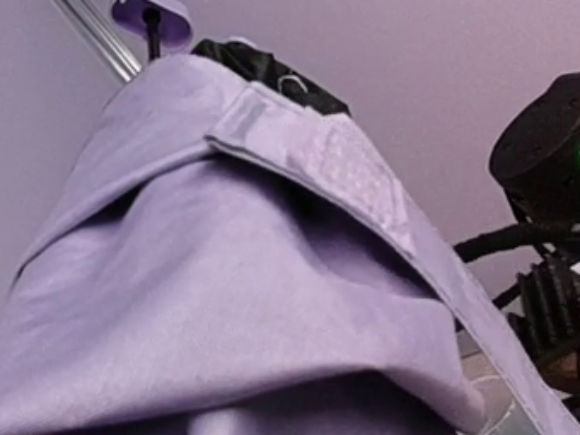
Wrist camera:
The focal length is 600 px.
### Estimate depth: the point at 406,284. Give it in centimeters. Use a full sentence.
The point at 406,284 lies at roughly 7.9 cm from the camera.

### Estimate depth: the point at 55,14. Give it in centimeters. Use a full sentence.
The point at 55,14 lies at roughly 79.2 cm from the camera.

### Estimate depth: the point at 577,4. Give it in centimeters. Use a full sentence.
The point at 577,4 lies at roughly 57.7 cm from the camera.

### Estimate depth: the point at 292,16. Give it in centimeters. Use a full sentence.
The point at 292,16 lies at roughly 71.8 cm from the camera.

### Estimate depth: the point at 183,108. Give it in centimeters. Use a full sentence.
The point at 183,108 lies at roughly 8.5 cm from the camera.

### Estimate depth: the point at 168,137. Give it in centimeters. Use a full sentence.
The point at 168,137 lies at roughly 8.1 cm from the camera.

